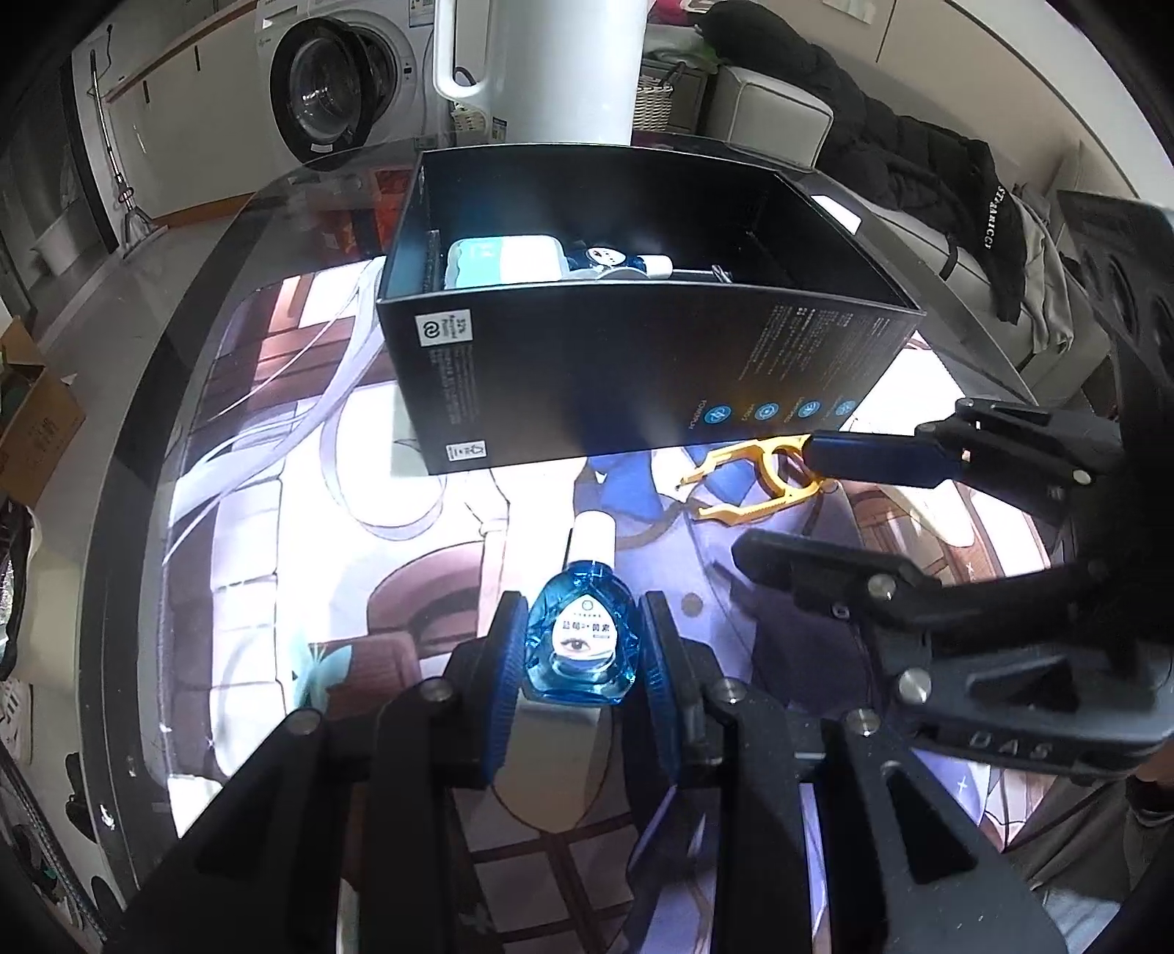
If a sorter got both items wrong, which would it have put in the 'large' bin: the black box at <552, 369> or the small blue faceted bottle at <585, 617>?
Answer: the small blue faceted bottle
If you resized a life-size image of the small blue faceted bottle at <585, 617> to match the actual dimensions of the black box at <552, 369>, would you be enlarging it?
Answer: yes
